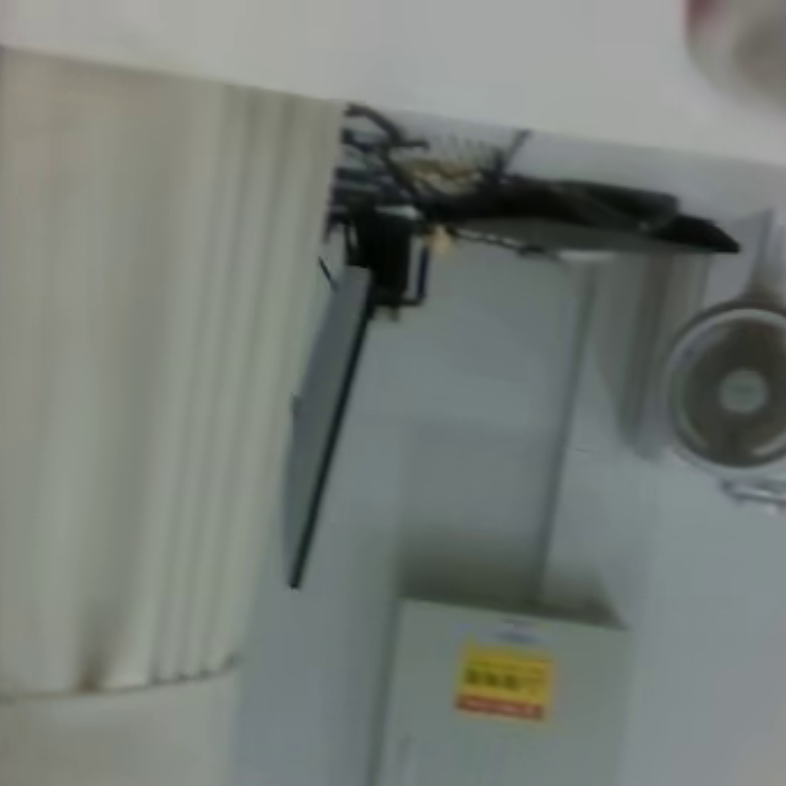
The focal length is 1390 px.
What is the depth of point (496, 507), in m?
3.396
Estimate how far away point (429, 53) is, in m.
0.567
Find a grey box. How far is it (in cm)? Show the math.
Position in the image: (500, 759)
Endpoints: (379, 744), (612, 778)
Apparent span = √((612 − 379)² + (778 − 744)²) = 235 px
Actual span ≈ 57.0 cm
Distance from the camera = focal length × actual span / apparent span = 1390 × 57.0 / 235 = 337.1 cm
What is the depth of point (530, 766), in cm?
340.3
